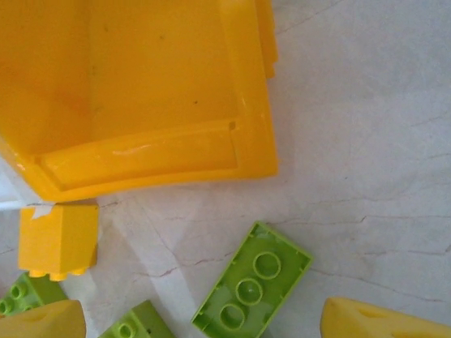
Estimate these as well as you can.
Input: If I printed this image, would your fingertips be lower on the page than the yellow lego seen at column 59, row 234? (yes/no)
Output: Yes
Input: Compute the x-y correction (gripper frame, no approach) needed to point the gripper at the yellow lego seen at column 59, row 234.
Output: Left by 7.7 cm / down by 2.3 cm
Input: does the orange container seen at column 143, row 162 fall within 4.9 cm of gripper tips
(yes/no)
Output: No
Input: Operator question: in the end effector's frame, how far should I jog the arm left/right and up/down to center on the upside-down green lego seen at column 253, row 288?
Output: Right by 2.6 cm / down by 3.7 cm
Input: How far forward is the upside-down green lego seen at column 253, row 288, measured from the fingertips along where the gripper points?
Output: Around 5.2 cm
